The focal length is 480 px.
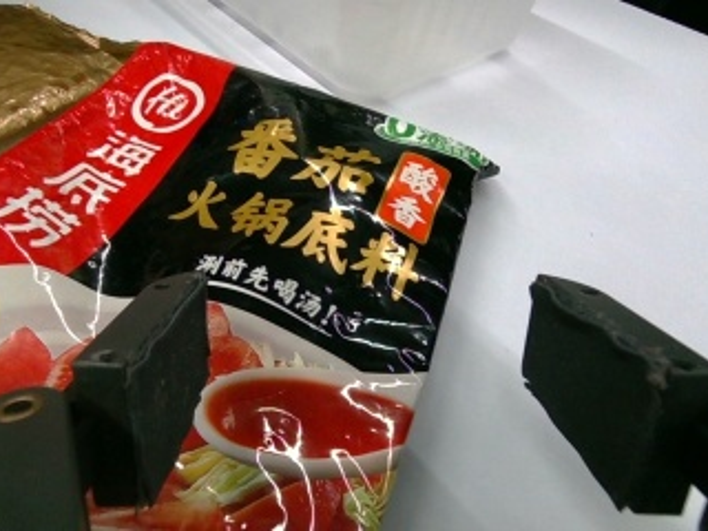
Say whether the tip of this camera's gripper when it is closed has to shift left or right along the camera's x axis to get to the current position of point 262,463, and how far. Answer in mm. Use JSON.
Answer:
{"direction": "left", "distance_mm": 20}

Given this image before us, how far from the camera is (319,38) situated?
220 millimetres

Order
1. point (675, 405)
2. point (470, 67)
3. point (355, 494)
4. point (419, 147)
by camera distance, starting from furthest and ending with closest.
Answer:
point (470, 67) → point (419, 147) → point (355, 494) → point (675, 405)

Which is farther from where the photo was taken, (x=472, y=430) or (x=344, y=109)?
(x=344, y=109)

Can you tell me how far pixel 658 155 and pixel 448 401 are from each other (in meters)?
0.18

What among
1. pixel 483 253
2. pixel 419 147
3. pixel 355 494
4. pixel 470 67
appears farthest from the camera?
pixel 470 67

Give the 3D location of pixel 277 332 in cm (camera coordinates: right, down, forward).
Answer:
(-1.9, 1.7, 12.0)

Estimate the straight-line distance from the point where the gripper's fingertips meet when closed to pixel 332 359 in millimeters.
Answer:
19

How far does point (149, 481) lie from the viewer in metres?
0.07

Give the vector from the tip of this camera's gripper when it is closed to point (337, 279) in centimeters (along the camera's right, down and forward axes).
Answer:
(-0.5, -0.3, 1.7)

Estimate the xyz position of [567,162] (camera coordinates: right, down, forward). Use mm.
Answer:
(97, -47, 227)

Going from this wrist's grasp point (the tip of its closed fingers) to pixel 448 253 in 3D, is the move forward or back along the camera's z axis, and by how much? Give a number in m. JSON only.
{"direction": "forward", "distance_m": 0.031}

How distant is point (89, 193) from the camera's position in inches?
5.60

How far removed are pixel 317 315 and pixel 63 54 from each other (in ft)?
0.53

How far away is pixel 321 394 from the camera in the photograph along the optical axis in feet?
0.37

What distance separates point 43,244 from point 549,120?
23.0 cm

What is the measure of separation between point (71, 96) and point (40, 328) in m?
0.11

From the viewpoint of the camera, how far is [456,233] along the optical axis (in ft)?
0.49

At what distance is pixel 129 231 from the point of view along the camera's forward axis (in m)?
0.14

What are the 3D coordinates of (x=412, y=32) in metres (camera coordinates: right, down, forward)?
(0.025, -0.102, 0.211)

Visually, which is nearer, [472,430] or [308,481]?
[308,481]

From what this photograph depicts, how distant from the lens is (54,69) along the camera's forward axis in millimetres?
181

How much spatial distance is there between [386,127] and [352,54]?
6.5 cm

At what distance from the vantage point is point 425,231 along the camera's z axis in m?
0.14

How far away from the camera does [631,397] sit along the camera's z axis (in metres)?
0.07

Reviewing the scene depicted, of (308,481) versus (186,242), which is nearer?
(308,481)

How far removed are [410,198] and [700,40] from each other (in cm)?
30.8
